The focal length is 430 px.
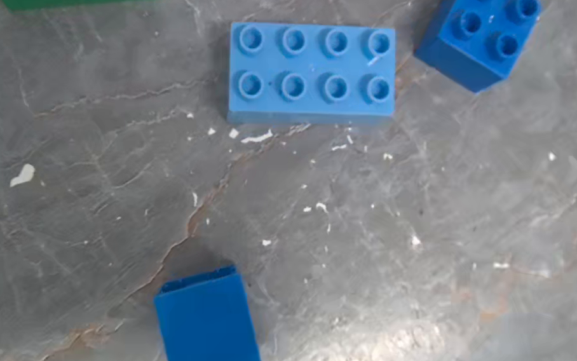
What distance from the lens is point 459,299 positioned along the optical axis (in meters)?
0.194

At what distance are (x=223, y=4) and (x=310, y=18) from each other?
38 mm

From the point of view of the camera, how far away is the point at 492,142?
0.203 meters

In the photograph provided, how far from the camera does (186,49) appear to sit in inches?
7.03

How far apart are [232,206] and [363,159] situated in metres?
0.059

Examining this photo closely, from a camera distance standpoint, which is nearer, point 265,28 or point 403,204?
point 265,28

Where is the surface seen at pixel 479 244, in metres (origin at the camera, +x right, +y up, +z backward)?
(0.080, -0.027, -0.198)

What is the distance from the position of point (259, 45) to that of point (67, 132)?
0.278ft

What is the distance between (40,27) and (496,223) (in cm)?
20.8

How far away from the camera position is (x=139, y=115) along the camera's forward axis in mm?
172

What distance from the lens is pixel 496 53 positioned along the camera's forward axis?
0.591ft

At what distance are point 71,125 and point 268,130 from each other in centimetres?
8.2

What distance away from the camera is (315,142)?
187 mm

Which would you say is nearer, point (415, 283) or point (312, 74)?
point (312, 74)

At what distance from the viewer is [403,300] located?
0.621 ft

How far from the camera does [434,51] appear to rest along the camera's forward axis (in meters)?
0.189

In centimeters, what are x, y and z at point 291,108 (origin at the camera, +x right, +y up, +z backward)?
(0.0, 2.5, -16.6)

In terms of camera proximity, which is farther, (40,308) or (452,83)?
(452,83)

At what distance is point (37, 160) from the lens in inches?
6.40

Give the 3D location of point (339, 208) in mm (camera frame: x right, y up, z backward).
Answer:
(20, -12, -187)

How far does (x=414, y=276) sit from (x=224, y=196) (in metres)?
0.088
